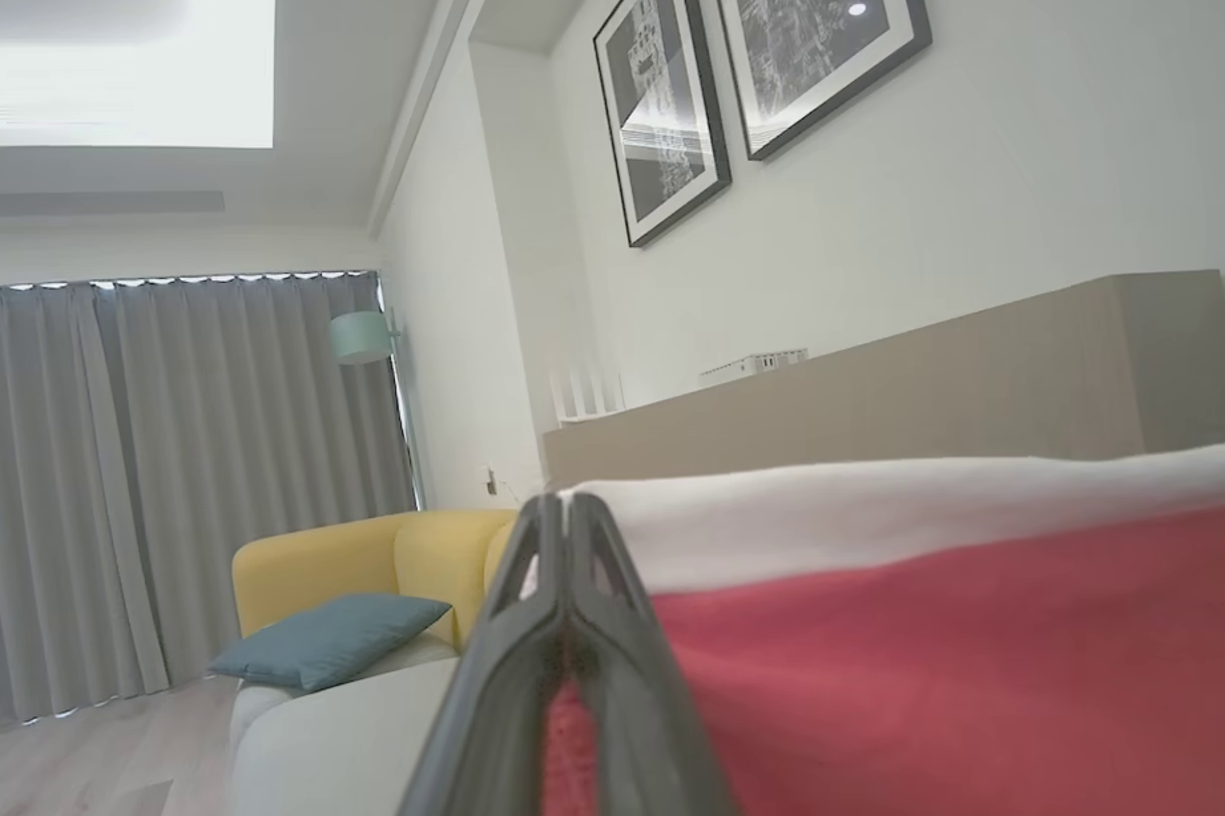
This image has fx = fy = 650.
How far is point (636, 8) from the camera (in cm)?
163.4
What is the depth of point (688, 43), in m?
1.478
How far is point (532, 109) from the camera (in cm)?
211.3
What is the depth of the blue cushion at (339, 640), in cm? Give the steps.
True size ~ 53.2 cm
Endpoints: (241, 680), (439, 601)
Apparent size = sqrt((439 - 241)**2 + (680 - 601)**2) = 213 px
Distance from the camera = focal length * true size / apparent size = 650 * 53.2 / 213 = 162.3 cm
